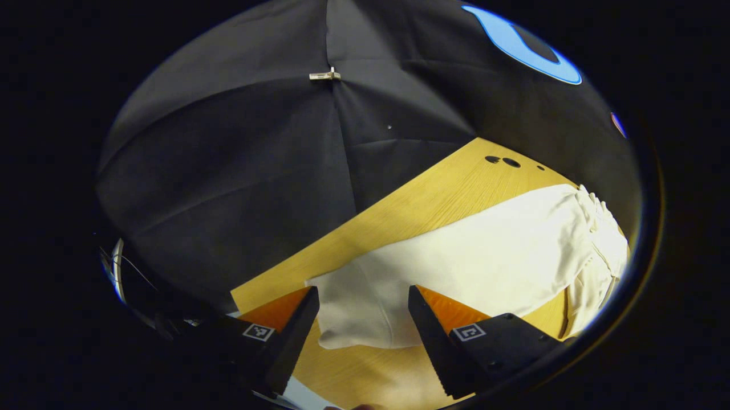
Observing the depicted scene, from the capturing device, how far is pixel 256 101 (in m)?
0.327

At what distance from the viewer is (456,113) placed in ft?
1.439

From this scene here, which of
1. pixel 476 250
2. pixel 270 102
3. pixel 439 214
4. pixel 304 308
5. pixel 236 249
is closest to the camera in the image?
pixel 304 308

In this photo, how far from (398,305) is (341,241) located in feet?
0.367

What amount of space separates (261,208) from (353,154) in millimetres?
341

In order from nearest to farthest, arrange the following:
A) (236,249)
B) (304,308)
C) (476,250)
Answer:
(304,308)
(476,250)
(236,249)

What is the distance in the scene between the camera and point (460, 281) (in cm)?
16.3

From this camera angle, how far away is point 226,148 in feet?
1.133

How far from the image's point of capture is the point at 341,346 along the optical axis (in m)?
0.121

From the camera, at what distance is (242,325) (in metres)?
0.064

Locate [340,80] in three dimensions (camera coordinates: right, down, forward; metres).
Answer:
(-0.074, -0.444, 0.410)

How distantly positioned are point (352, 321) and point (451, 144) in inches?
23.34

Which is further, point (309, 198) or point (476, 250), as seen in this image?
point (309, 198)

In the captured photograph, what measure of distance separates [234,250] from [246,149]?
37.5 centimetres

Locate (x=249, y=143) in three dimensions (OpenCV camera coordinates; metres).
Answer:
(-0.304, -0.201, 0.381)

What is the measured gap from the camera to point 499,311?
124mm

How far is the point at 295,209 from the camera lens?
55.4 cm

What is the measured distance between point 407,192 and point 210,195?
0.508 meters

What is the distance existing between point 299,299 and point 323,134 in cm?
50.2

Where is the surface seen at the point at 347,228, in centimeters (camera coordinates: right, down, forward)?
(-2.3, 2.8, 23.9)

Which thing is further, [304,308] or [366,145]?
[366,145]

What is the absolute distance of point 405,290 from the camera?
0.542 ft

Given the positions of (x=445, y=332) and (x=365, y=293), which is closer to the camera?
(x=445, y=332)
